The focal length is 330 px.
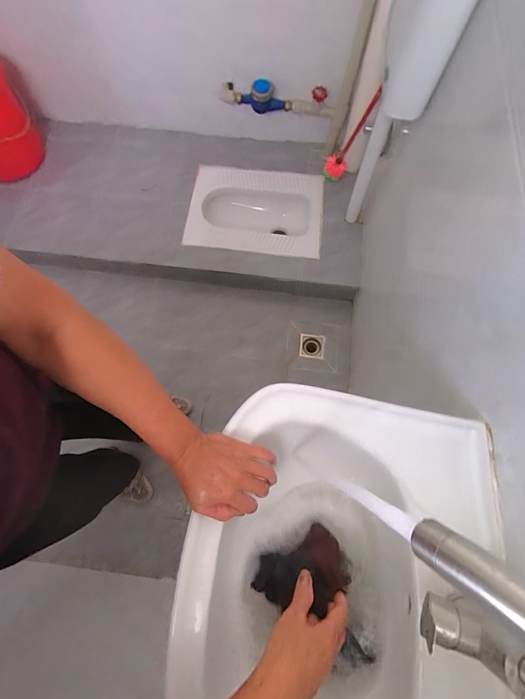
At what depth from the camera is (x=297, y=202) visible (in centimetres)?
150.3

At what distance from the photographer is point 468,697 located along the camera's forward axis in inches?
14.74

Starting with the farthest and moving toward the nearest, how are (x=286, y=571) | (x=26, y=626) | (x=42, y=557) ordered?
(x=42, y=557)
(x=26, y=626)
(x=286, y=571)

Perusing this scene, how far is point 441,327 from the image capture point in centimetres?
130.4

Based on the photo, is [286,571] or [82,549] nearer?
[286,571]

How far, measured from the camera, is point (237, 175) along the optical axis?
5.132ft

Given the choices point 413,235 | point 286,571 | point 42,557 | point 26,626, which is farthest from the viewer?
point 413,235

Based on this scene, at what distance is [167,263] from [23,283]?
3.879 ft

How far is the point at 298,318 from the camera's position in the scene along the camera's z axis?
1408 mm

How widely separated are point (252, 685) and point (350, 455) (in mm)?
269

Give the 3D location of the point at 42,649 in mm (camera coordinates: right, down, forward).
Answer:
(-441, 602, 660)

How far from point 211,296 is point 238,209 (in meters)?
0.474

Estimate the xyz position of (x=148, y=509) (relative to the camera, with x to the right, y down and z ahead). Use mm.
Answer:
(-398, 560, 1154)

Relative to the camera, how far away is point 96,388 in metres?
0.346

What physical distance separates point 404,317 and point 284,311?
49.4cm

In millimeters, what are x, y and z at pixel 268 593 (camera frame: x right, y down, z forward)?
(9, 348, 469)

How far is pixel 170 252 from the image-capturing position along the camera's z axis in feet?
4.676

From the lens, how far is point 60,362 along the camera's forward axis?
32.4 centimetres

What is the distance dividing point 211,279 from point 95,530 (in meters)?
1.027

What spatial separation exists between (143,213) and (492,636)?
5.656ft

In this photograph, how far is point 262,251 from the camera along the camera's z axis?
1.370 m

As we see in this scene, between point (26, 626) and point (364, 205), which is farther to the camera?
point (364, 205)

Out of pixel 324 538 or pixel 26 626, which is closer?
pixel 324 538
